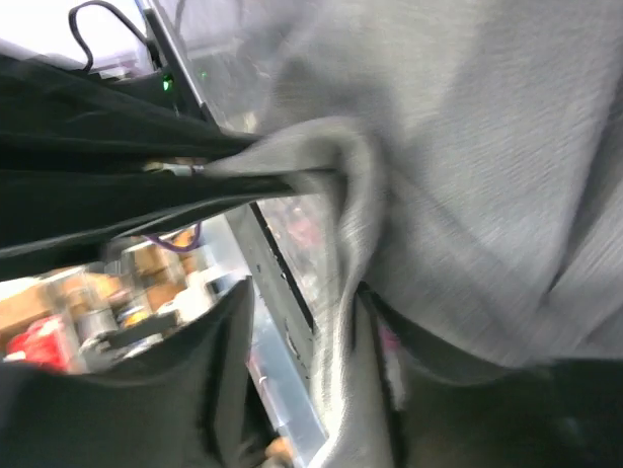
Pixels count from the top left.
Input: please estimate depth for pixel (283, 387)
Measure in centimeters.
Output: Around 54.2 centimeters
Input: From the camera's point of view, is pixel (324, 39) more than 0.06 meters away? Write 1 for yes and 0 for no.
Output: 1
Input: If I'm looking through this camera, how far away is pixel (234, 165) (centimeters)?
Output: Around 12.8 centimeters
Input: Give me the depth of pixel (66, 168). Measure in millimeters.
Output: Around 108 millimeters
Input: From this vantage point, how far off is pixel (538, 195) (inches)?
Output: Around 3.5 inches
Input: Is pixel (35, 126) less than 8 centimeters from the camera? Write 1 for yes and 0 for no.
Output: 0
